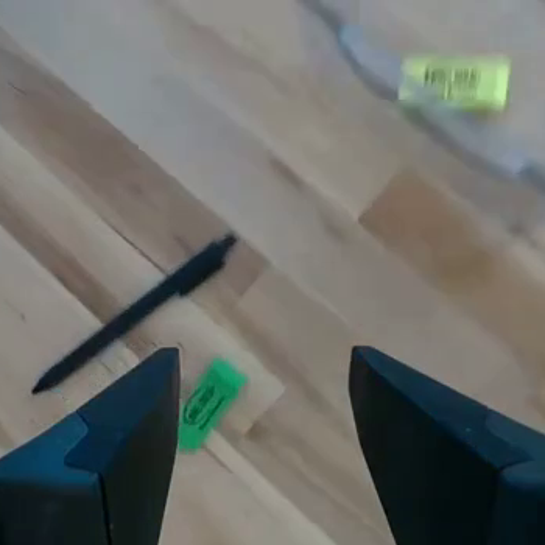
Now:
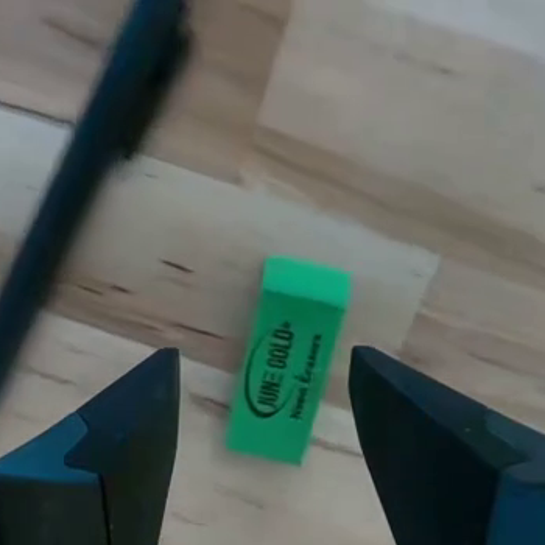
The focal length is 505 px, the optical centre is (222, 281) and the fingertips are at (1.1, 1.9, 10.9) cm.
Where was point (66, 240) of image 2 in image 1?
[142, 316]
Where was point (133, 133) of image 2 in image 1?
[186, 289]
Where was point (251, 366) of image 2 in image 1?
[190, 400]
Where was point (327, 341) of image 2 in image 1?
[226, 401]
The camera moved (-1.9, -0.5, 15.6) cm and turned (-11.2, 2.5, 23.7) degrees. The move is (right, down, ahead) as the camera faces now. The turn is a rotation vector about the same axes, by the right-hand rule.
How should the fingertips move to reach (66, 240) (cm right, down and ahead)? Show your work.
In image 1: (142, 316)
Lens distortion: small
Without the rotation = (142, 316) rotated by (11.2, -2.5, -23.7) degrees = (121, 254)
Parallax in x = 121 - 66 = 55 px
Pixels from centre = 121 - 222 = -101 px
Depth = (focal length * move right - pixels from centre * move ahead) / parallax = (505 * (-1.9) - (-101) * 15.6) / 55 = (-959.5 - (-1575.6)) / 55 = 616.1 / 55 = 11.2 cm
Right of the camera = (x - centre x) * depth / focal length = (66 - 222) * 11.2 / 505 = -3.5 cm
Down from the camera = (y - centre y) * depth / focal length = (240 - 281) * 11.2 / 505 = -0.9 cm
Offset = (right, down, depth) - fingertips = (-3.5, -0.9, 11.2) - (1.1, 1.9, 10.9) = (-4.6, -2.8, 0.3) cm
If I closed now, would that point be between the fingertips? no
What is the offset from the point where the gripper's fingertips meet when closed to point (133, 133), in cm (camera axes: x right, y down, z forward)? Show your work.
In image 1: (186, 289)
Lens distortion: small
Without the rotation = (186, 289) rotated by (11.2, -2.5, -23.7) degrees = (150, 211)
Parallax in y = 211 - 133 = 78 px
Pixels from centre = 211 - 281 = -70 px
Depth = (focal length * move down - pixels from centre * move ahead) / parallax = (505 * (-0.5) - (-70) * 15.6) / 78 = (-252.5 - (-1092)) / 78 = 839.5 / 78 = 10.8 cm
Right of the camera = (x - centre x) * depth / focal length = (133 - 222) * 10.8 / 505 = -1.9 cm
Down from the camera = (y - centre y) * depth / focal length = (133 - 281) * 10.8 / 505 = -3.2 cm
Offset = (right, down, depth) - fingertips = (-1.9, -3.2, 10.8) - (1.1, 1.9, 10.9) = (-3.0, -5.1, -0.1) cm
If I closed now, would that point be between the fingertips? no
